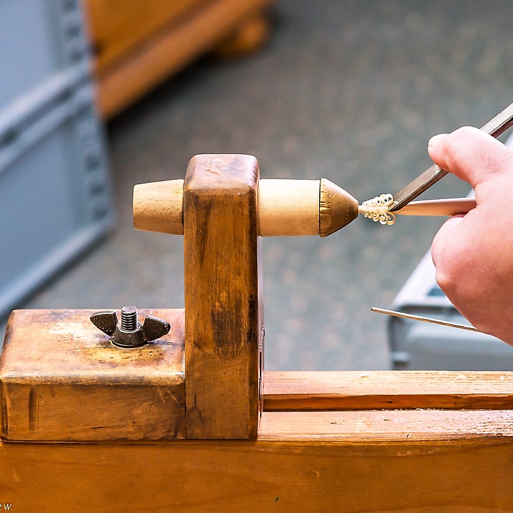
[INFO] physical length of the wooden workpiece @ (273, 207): 140 millimetres
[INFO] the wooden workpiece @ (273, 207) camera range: 978 millimetres
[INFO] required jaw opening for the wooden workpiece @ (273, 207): 35 millimetres
